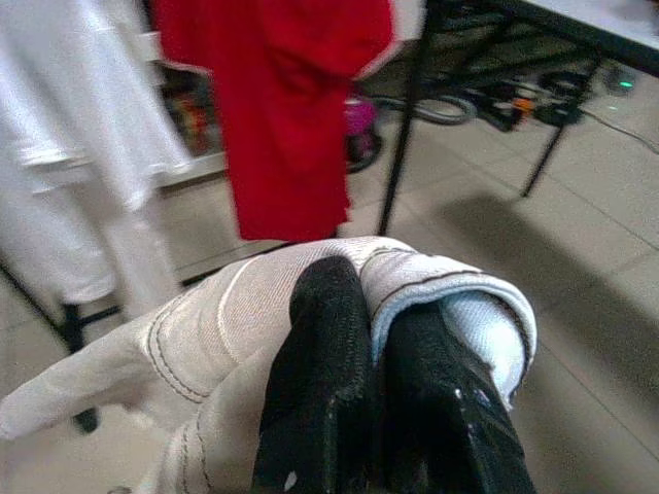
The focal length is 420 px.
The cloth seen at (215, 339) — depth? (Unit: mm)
around 122mm
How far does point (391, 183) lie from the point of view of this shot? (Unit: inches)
around 37.6in
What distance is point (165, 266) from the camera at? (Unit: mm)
around 760mm
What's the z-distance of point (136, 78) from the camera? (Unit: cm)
around 50.0cm
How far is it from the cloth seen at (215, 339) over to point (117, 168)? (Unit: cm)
around 51.4cm
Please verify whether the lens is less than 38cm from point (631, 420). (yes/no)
no
